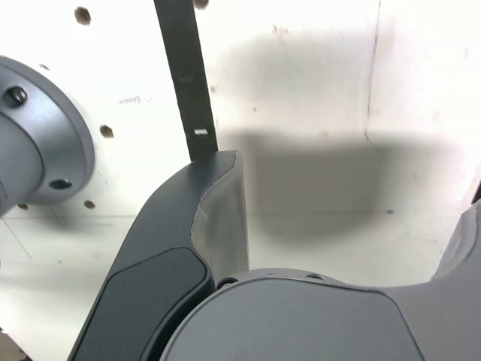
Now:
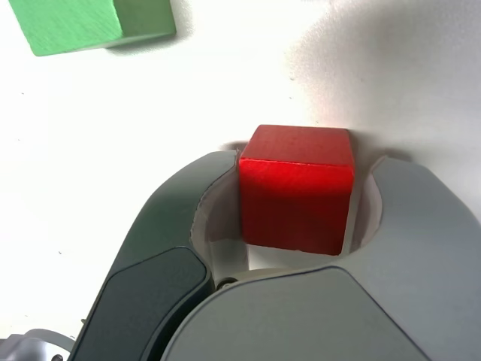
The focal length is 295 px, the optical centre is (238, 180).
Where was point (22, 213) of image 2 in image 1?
out of view
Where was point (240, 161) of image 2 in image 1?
moved
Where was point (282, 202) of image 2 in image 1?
out of view
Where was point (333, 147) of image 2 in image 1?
out of view
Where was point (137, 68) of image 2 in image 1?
out of view
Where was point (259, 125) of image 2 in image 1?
out of view
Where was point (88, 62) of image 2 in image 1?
out of view
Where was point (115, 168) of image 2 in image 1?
out of view
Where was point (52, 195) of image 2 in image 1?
out of view
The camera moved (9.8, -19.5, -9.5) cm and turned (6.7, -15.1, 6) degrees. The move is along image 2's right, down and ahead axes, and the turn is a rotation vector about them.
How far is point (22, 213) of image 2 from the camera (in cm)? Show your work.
Match in image 1: out of view, so can't triangulate
Depth by eye ≈ 21.9 cm
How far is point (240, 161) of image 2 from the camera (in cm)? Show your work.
Match in image 1: it moved, so can't triangulate
Depth by eye ≈ 10.5 cm
